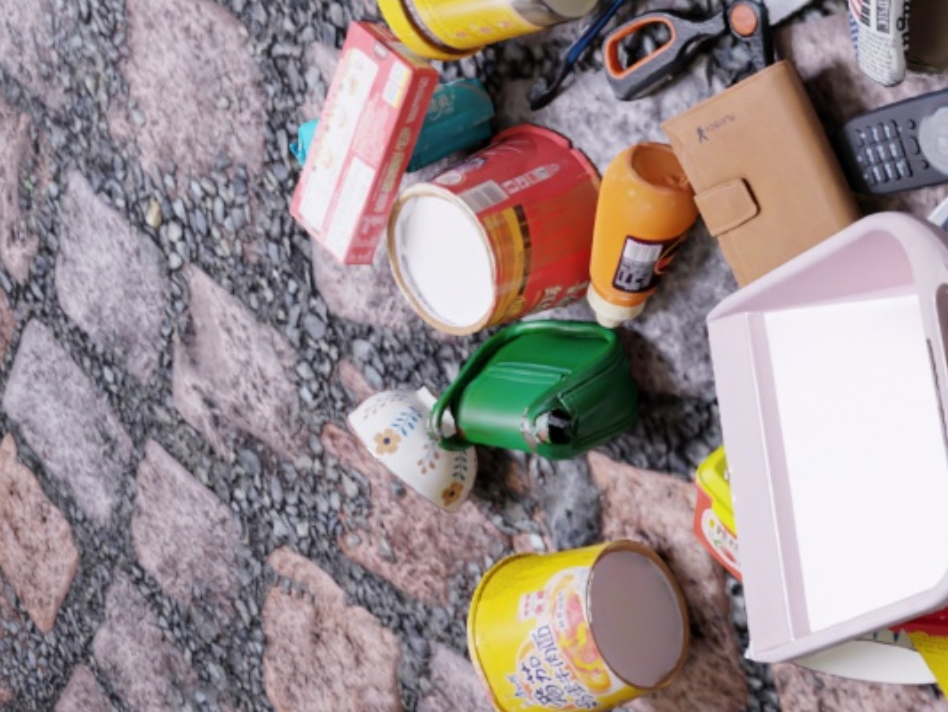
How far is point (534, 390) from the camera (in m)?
1.116
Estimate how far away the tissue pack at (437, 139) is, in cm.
118.7
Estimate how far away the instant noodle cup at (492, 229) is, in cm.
113.7
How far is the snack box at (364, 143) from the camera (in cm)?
111.3
